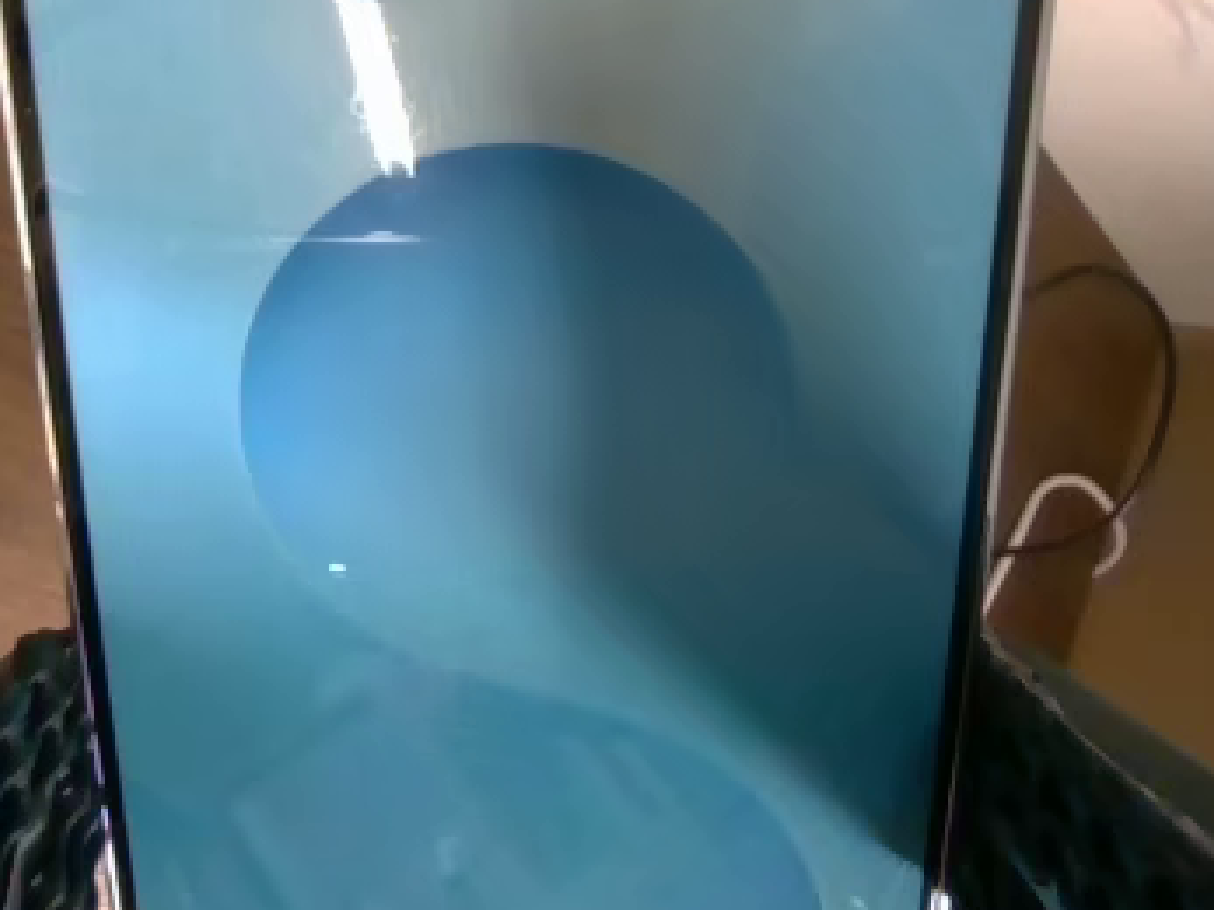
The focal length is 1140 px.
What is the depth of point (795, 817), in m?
0.094
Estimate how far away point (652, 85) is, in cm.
7.9
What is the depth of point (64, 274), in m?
0.083
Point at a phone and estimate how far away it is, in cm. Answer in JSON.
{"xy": [519, 26], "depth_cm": 7.8}
